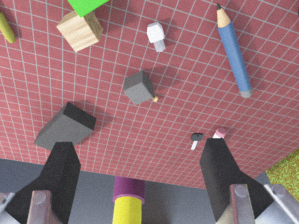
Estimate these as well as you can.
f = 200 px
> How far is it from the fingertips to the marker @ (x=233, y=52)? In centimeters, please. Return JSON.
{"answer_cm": 20.0}
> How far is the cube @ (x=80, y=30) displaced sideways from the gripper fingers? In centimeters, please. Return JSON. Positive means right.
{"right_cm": -5.9}
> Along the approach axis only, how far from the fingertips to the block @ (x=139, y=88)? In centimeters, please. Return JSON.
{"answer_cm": 15.4}
